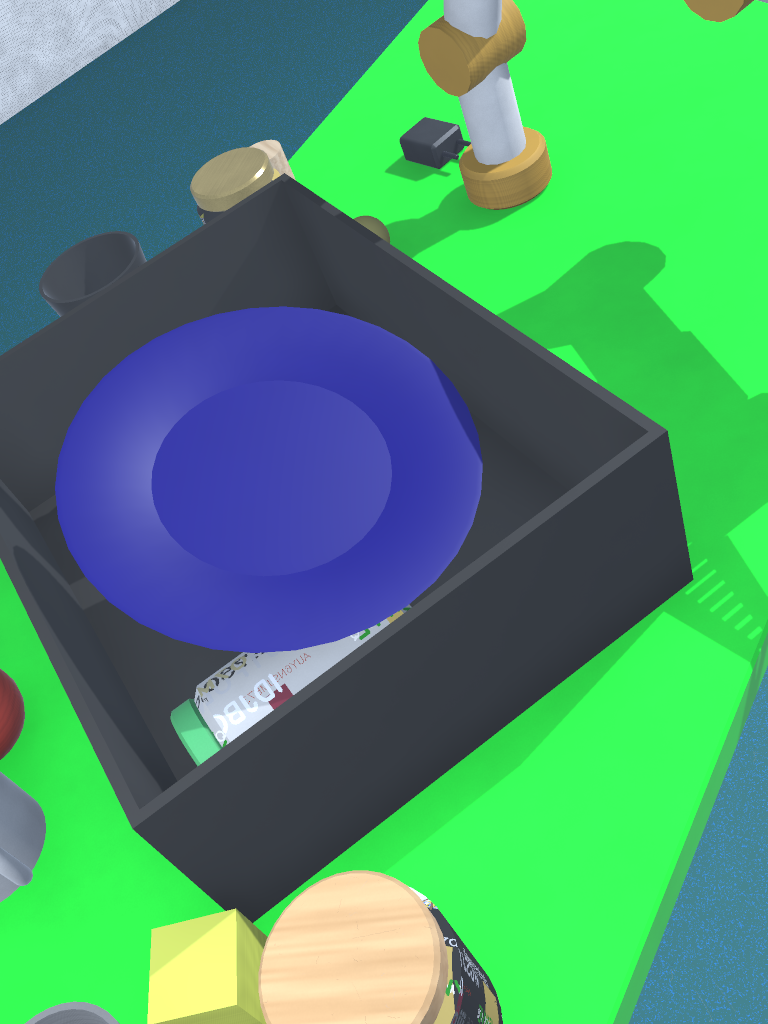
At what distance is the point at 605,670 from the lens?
56.8 cm

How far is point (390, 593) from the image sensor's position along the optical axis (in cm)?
54.2

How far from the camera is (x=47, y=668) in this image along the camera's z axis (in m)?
0.699

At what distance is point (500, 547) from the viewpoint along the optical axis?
48.8 cm

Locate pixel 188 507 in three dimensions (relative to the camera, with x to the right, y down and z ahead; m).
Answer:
(-0.107, -0.002, 0.582)

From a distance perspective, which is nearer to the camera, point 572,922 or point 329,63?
point 572,922

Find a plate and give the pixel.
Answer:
[268, 479]

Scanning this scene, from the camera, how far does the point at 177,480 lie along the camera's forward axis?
59.2 cm

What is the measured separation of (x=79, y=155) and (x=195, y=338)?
2.484 m

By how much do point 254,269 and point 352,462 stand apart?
262 millimetres

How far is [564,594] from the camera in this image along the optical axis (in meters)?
0.529

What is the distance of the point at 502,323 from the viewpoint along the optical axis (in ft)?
1.934

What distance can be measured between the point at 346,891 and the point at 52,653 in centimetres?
20.2

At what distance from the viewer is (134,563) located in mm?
553

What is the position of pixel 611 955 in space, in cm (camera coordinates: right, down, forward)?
(10.1, 19.8, 47.5)

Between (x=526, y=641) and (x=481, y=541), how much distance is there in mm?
125

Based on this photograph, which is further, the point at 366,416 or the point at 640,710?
the point at 366,416

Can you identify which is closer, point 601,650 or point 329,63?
point 601,650
